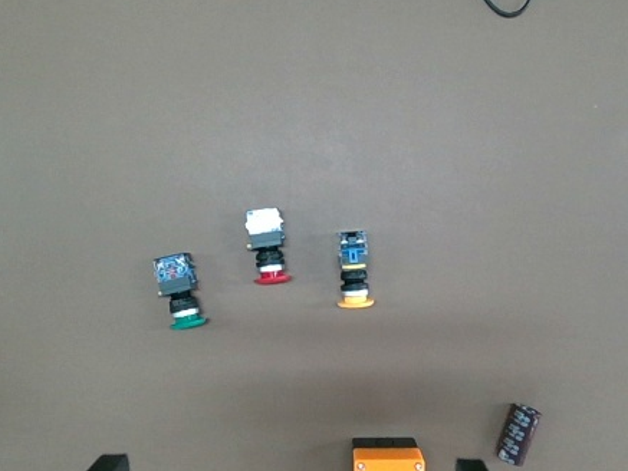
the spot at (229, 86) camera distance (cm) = 60.8
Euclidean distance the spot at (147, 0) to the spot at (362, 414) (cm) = 50.4
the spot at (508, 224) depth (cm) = 60.3
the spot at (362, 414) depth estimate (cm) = 61.0
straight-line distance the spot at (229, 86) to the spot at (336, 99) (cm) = 11.6
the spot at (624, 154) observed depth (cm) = 59.8
